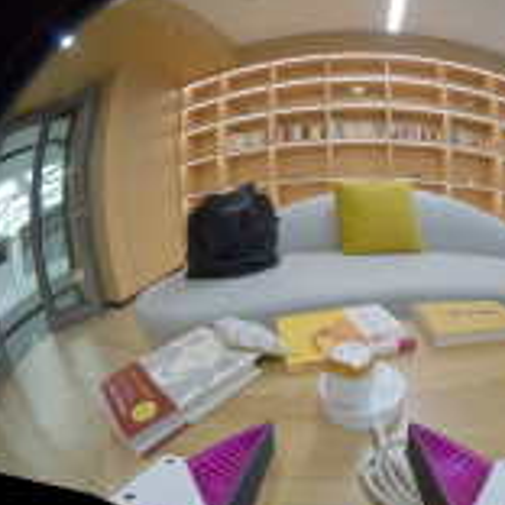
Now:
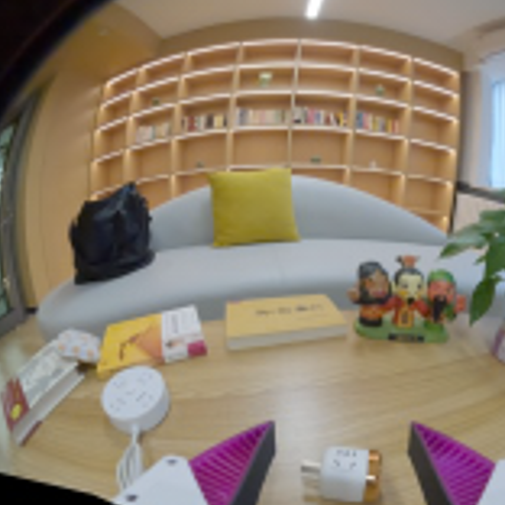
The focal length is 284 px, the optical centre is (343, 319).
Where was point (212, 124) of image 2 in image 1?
[308, 136]
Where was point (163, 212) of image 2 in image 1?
[286, 215]
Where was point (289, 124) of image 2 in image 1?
[389, 138]
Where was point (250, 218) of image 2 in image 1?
[379, 228]
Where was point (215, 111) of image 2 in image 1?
[310, 123]
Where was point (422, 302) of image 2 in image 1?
out of view
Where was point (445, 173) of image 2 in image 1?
out of view
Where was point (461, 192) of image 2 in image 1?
out of view
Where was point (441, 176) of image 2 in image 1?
out of view
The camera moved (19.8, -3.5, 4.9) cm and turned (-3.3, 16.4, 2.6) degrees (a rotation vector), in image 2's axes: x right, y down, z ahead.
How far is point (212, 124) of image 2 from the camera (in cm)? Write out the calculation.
In image 1: (308, 136)
Lens distortion: too large to triangulate
Depth by eye ≈ 198.6 cm
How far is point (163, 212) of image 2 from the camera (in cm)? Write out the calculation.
In image 1: (286, 215)
Lens distortion: too large to triangulate
Depth by eye ≈ 107.1 cm
